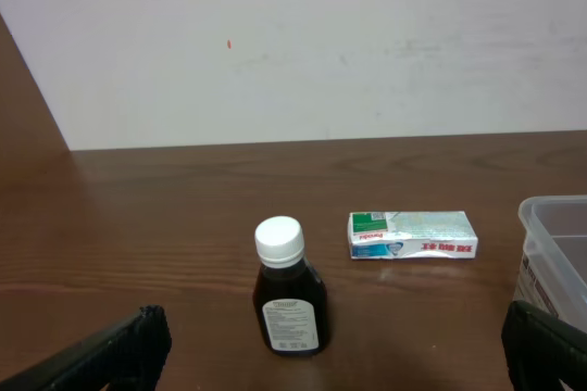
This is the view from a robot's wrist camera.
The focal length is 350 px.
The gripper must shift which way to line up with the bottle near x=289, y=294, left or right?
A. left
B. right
A
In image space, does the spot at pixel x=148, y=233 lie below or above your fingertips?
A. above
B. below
A
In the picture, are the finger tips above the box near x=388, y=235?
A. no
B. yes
A
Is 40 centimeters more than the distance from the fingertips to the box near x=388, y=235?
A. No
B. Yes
B
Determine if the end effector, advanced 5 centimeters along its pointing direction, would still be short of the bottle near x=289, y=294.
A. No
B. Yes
B
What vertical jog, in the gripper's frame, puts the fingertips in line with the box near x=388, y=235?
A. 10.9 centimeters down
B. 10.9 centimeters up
A
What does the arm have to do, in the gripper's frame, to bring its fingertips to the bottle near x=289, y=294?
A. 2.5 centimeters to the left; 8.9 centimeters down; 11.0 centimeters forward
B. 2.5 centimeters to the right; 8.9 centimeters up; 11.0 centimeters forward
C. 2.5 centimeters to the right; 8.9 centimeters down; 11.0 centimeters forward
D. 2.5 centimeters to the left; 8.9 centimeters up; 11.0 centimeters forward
A
